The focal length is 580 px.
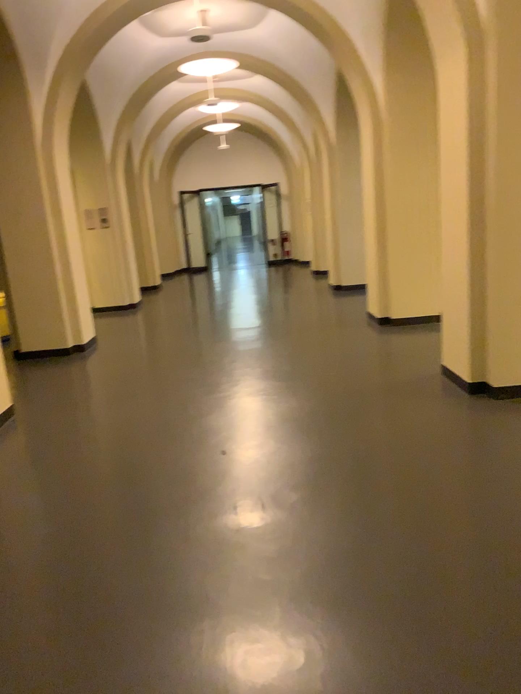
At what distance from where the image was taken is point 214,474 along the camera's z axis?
319 centimetres

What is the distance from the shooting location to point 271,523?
264cm

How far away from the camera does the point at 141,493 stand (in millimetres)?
3033

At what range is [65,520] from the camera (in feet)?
9.23

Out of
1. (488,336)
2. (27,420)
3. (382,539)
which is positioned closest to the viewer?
(382,539)

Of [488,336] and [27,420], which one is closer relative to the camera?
[488,336]

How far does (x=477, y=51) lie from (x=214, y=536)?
11.0ft

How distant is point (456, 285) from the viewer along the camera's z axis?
13.4ft

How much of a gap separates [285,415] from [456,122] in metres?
2.29

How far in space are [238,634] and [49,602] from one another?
78cm

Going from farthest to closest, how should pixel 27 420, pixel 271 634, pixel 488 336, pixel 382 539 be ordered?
pixel 27 420, pixel 488 336, pixel 382 539, pixel 271 634

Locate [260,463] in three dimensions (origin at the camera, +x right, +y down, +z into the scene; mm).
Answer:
(7, 707, 3283)

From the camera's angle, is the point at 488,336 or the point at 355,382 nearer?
the point at 488,336

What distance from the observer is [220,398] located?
4492 mm

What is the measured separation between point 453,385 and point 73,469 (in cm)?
272

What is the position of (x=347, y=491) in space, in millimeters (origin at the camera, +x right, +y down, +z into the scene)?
(439, 755, 2877)

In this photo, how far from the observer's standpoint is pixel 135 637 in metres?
1.99

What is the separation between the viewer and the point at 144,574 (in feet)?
7.64

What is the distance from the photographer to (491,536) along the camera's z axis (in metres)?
2.40

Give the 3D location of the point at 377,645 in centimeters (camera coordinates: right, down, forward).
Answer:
(38, 98, 186)

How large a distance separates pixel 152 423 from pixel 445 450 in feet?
6.56

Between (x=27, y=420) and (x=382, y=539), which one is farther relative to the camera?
(x=27, y=420)

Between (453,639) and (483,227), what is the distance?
9.11 ft
